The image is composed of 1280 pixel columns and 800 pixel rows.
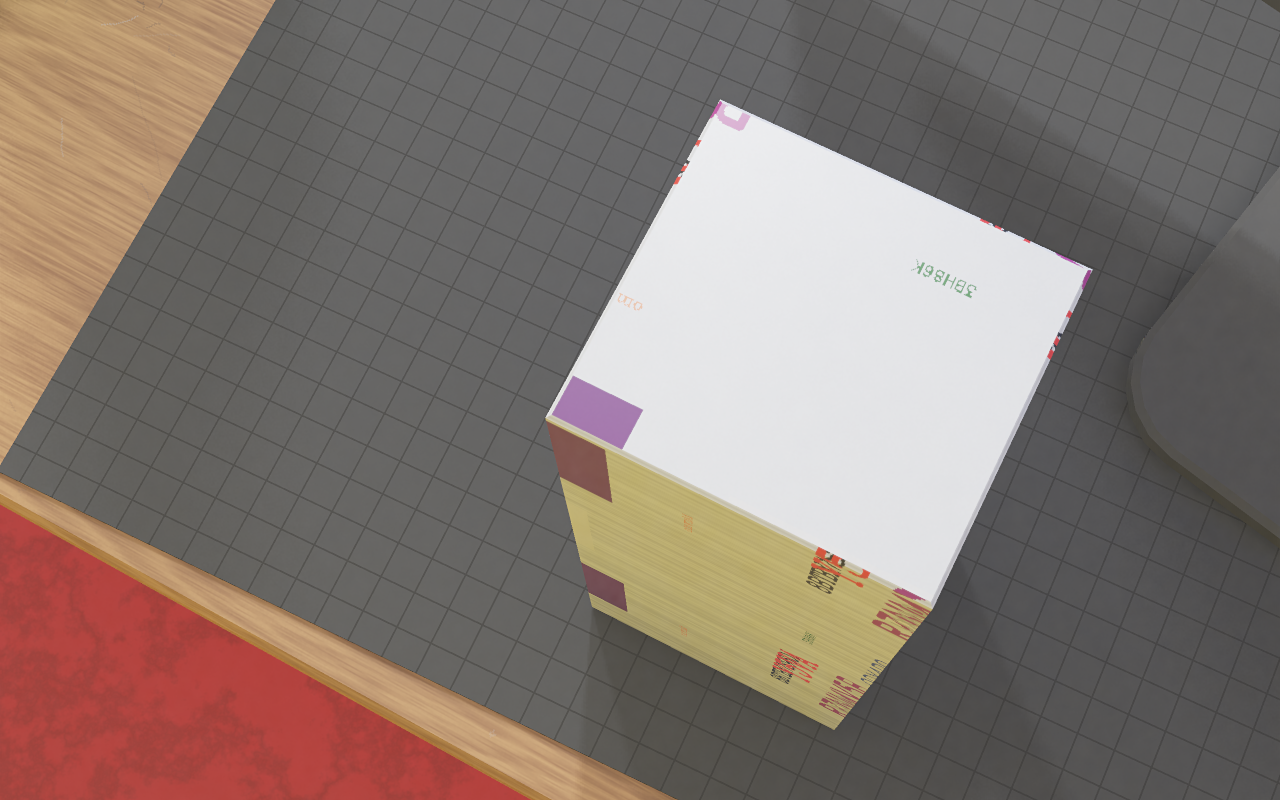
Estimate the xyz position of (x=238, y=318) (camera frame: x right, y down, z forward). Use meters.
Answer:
(-0.116, -0.024, 0.512)

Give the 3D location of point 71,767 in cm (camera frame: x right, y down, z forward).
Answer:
(-41.7, 27.0, 130.3)

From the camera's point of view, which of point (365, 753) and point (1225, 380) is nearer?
point (1225, 380)

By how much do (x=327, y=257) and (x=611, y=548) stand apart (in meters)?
0.170

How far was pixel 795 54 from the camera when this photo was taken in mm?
533

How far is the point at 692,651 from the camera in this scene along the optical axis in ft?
1.543

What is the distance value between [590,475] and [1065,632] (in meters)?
0.202

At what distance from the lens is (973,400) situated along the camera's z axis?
0.305 metres

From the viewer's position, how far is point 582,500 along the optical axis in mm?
357

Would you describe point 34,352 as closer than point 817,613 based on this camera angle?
No

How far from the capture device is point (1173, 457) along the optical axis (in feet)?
1.597

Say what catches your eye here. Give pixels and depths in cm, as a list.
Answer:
- box (798,410): 30.5 cm

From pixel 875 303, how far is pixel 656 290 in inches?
1.51

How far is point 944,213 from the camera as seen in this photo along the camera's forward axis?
12.40 inches

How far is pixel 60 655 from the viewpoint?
1.327 m

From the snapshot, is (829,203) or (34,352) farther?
(34,352)

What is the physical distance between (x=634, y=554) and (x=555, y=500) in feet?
0.375

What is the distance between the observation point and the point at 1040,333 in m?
0.308
